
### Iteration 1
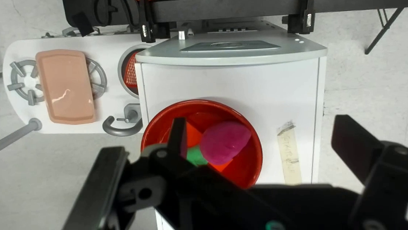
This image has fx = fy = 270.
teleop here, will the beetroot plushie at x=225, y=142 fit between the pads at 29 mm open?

No.

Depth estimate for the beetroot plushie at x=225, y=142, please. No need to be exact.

Approximately 327 mm.


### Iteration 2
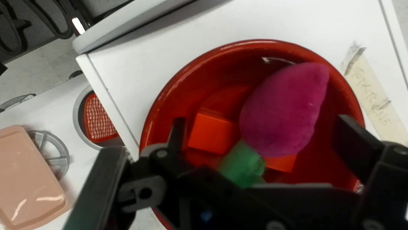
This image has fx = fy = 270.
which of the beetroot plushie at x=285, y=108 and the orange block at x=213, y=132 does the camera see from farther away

The orange block.

